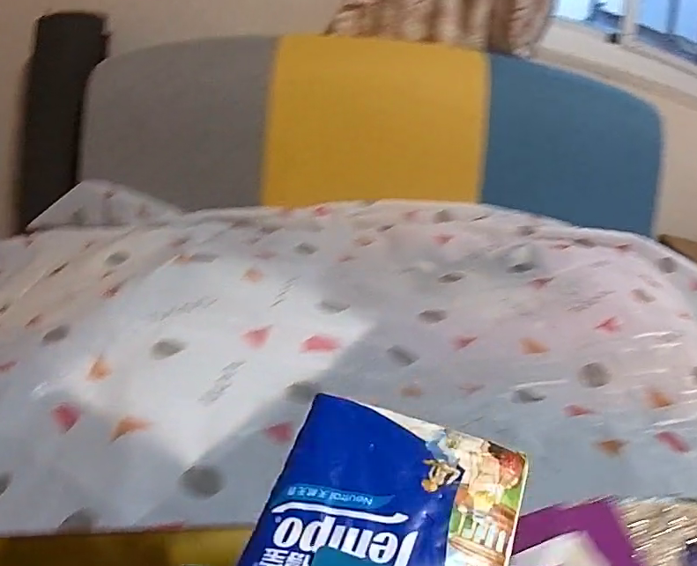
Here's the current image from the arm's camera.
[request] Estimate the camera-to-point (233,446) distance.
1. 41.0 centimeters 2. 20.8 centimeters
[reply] 1
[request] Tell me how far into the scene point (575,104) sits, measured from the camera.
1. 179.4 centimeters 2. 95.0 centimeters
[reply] 2
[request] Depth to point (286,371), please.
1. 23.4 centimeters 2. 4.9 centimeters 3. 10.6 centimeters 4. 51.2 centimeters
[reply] 4
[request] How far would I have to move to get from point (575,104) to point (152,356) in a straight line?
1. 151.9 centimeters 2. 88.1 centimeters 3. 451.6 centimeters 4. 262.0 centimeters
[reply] 2
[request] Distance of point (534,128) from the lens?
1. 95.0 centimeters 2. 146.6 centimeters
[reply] 1
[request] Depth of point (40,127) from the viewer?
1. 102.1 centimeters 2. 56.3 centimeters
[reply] 1
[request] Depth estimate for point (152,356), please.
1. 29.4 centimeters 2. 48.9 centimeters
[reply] 2
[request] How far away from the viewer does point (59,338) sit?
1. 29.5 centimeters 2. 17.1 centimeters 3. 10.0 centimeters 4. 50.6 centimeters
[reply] 4
